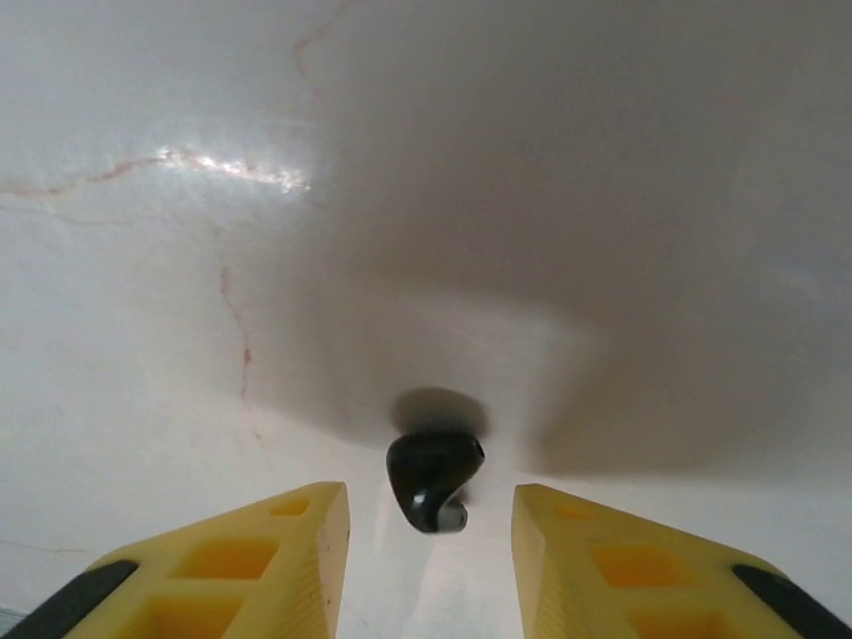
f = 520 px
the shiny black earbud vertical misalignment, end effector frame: up: 0.9 cm
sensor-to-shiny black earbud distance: 9.0 cm
